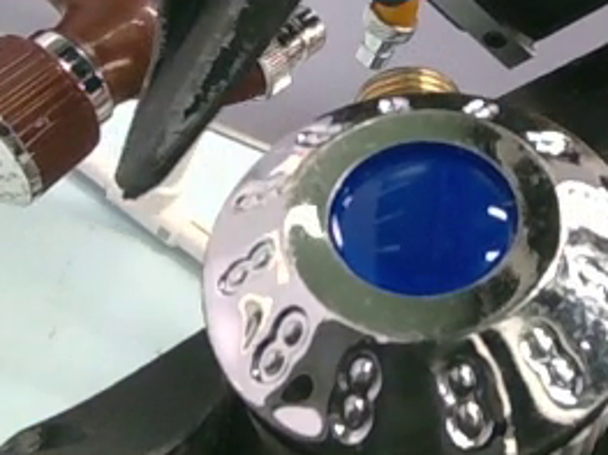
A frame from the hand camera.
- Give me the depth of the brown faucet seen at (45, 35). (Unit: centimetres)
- 23.8 centimetres
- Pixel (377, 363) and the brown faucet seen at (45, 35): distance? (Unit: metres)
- 0.175 metres
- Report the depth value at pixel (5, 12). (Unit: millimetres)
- 843 millimetres
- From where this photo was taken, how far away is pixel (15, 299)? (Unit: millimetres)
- 651 millimetres
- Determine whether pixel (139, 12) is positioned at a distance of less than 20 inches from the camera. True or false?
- True
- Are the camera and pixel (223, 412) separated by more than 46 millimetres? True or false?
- True
